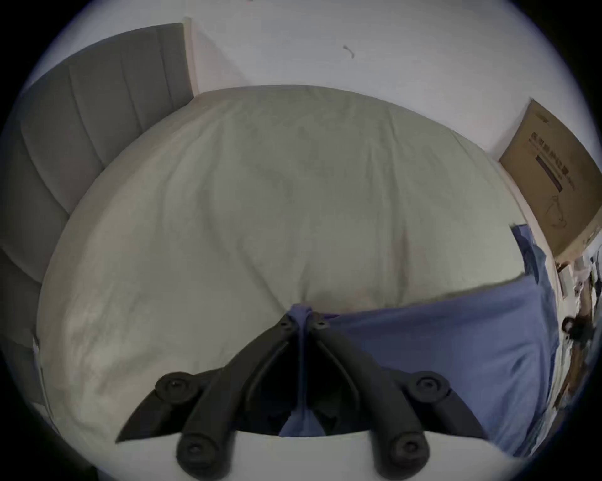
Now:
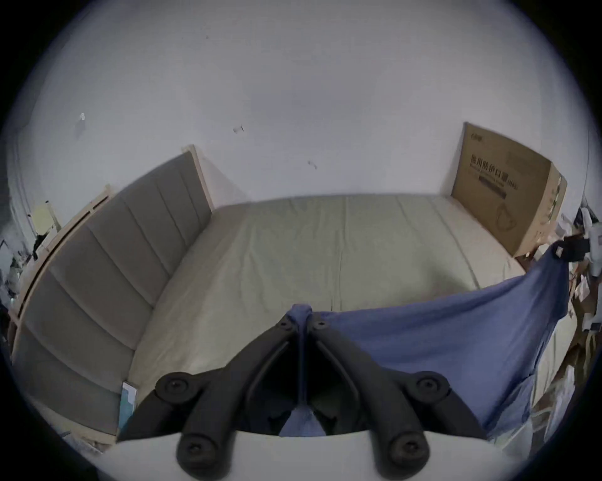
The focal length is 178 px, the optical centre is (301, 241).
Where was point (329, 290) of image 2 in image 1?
[369, 200]
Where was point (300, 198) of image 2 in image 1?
[322, 89]
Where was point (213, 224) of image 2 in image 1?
[188, 106]
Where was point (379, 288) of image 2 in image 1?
[459, 229]
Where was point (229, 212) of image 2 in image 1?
[215, 95]
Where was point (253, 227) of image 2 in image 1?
[240, 102]
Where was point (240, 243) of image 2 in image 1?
[212, 116]
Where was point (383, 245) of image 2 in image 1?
[449, 167]
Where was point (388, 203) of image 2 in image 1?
[440, 130]
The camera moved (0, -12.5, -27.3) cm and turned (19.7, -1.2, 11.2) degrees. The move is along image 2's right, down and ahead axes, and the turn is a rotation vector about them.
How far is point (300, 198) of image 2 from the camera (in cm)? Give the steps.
Match in image 1: (322, 89)
Lens distortion: too large to triangulate
Depth ≈ 89.3 cm
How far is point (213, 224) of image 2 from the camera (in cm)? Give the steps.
Match in image 1: (188, 106)
Lens distortion: too large to triangulate
Depth ≈ 79.6 cm
